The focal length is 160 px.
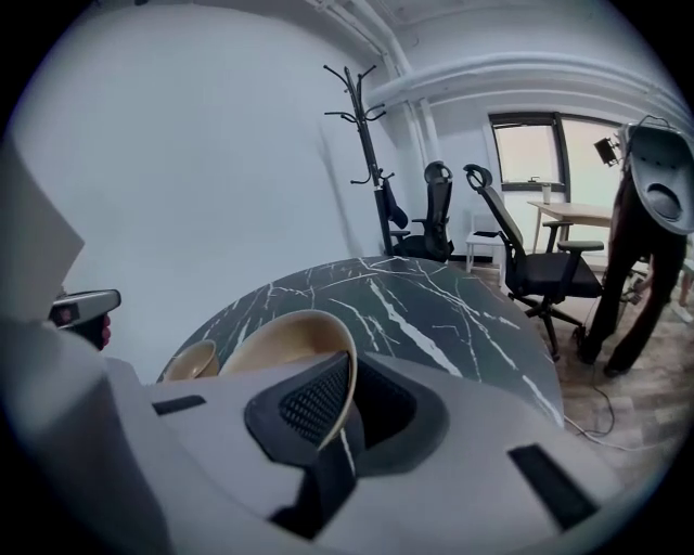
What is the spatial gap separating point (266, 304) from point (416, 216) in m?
1.956

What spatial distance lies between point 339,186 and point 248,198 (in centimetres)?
63.7

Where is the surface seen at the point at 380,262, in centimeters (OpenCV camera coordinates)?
(9.4, -3.5, 54.4)

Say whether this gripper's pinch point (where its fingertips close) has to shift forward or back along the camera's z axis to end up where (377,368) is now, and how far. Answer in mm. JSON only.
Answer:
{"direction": "back", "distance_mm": 25}

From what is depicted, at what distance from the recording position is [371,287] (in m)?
0.400

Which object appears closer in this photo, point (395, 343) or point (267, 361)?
point (267, 361)

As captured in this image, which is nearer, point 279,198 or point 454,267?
point 454,267

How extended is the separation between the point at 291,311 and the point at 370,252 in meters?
1.103

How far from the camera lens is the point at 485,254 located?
1.742 meters

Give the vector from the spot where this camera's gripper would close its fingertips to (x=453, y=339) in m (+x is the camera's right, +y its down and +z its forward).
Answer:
(0.151, 0.042, 0.094)

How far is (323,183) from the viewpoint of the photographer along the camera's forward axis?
958mm

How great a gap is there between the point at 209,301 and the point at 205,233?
278 mm

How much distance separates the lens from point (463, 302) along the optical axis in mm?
262

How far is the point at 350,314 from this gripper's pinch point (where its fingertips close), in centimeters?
21.5

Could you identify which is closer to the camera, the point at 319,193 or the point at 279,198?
the point at 279,198

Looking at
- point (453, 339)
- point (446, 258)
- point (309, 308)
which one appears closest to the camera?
point (453, 339)

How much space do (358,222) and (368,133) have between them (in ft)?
2.105

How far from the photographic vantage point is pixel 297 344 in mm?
138

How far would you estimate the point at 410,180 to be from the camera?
173.0cm

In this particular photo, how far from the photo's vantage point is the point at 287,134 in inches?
28.30

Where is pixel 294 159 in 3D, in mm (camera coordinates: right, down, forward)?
(-325, -638, 778)

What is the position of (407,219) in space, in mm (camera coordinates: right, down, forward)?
(310, -305, 872)

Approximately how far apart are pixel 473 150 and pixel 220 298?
2.466 meters

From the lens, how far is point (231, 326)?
0.368 meters

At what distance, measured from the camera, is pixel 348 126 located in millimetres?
1068

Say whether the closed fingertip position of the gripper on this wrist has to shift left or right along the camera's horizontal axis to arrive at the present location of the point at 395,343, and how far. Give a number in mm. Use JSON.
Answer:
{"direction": "right", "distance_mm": 71}

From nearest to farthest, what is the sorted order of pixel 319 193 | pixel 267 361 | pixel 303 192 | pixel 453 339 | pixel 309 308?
pixel 267 361 → pixel 453 339 → pixel 309 308 → pixel 303 192 → pixel 319 193
